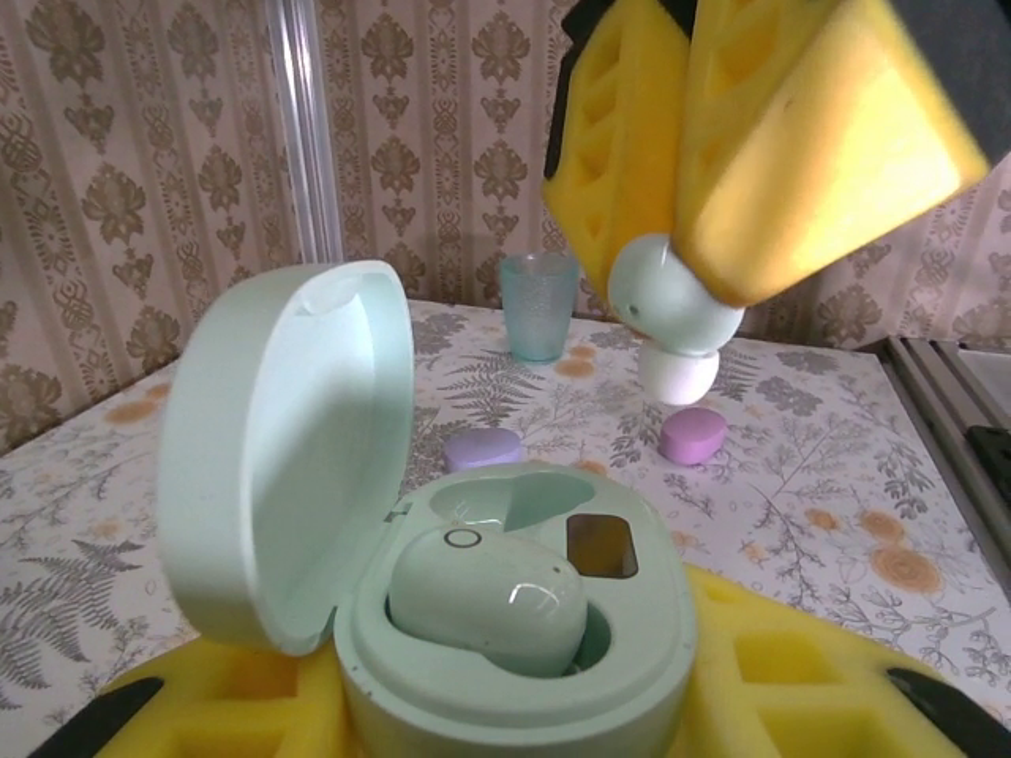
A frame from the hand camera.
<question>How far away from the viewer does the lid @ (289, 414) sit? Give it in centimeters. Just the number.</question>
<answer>7</answer>
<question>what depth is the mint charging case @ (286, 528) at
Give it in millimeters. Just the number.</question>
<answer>67</answer>
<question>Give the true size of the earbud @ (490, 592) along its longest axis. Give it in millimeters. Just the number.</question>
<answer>21</answer>
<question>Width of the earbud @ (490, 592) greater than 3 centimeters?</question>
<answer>No.</answer>
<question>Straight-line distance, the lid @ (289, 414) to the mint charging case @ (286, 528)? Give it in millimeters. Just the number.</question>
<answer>13</answer>
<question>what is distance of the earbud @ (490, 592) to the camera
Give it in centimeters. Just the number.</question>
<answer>6</answer>
